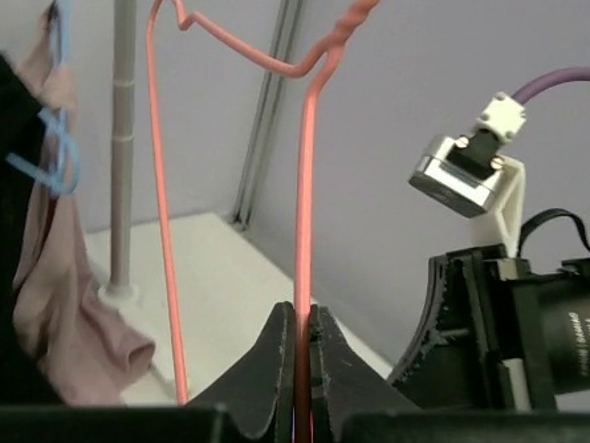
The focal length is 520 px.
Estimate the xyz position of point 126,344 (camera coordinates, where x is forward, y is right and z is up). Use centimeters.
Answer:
(61.9, -20.2, -14.7)

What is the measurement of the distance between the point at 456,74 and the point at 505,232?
1.666 ft

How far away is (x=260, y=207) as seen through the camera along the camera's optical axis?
3.386 ft

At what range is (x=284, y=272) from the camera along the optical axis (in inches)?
35.46

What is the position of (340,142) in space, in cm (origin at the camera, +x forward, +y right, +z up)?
(85.6, 7.4, 12.8)

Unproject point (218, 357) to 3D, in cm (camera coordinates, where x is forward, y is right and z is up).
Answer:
(67.8, -10.2, -18.0)

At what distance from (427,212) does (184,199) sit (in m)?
0.443

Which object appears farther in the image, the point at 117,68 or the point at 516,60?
the point at 516,60

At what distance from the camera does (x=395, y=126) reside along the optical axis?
2.541ft

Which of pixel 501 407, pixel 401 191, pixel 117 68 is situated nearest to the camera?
pixel 501 407

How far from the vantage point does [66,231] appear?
0.429 metres

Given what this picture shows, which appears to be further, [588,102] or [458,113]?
[458,113]

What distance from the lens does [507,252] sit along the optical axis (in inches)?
9.23

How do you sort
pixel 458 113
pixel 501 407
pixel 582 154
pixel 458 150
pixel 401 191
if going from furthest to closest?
1. pixel 401 191
2. pixel 458 113
3. pixel 582 154
4. pixel 458 150
5. pixel 501 407

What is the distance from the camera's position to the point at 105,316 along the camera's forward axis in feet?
2.158

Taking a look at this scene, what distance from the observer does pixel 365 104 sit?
0.808m

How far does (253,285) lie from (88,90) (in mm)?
373

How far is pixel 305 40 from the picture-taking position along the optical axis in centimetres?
87.3

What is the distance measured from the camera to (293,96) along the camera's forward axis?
3.003 feet

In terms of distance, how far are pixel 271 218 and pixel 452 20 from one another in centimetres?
48.9

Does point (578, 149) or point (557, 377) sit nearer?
point (557, 377)

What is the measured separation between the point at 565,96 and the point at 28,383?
0.640 metres

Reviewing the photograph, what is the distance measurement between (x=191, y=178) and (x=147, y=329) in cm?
34.7
